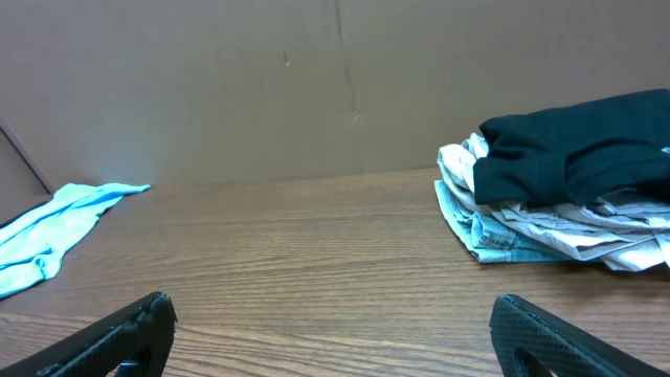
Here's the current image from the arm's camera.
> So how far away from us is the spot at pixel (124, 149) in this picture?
roughly 75 cm
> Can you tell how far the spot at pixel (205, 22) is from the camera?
roughly 56 cm
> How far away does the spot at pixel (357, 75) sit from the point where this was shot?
roughly 55 cm
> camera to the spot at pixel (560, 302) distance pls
roughly 30 cm
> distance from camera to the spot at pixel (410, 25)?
roughly 50 cm
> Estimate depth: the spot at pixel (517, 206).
roughly 32 cm
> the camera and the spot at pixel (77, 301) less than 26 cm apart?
no
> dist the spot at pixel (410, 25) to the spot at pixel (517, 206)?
roughly 32 cm
